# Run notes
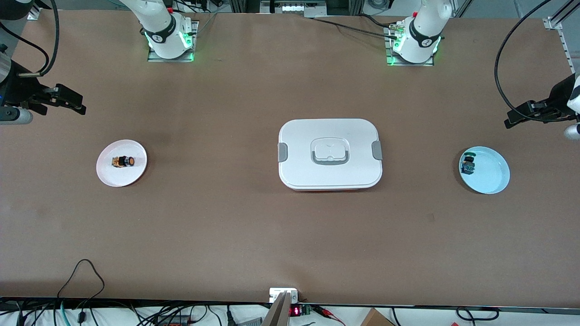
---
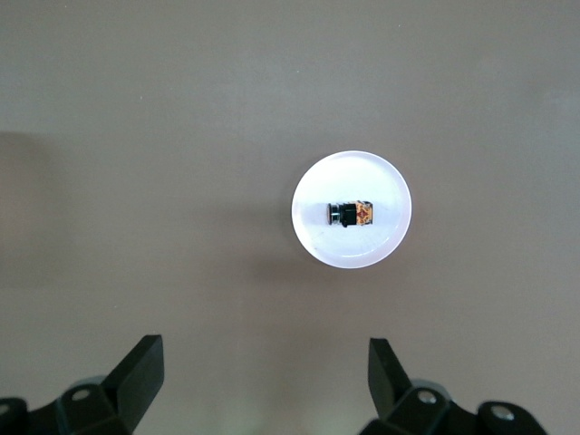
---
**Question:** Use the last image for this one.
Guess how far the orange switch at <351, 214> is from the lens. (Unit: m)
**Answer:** 0.53 m

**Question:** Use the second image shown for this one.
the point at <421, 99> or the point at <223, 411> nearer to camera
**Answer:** the point at <421, 99>

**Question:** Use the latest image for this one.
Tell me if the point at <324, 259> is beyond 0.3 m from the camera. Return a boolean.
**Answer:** true

